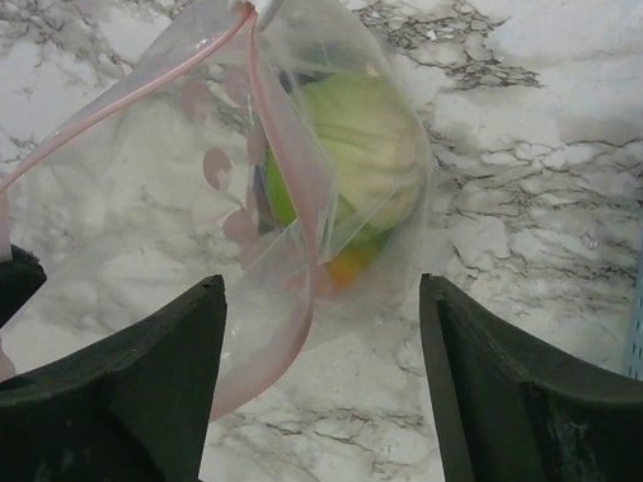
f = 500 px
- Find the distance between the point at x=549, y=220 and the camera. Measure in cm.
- 34.7 centimetres
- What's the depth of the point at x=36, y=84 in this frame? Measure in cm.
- 49.2 centimetres
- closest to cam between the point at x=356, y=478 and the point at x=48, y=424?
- the point at x=48, y=424
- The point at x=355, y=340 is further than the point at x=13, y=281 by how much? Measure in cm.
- 23.1 centimetres
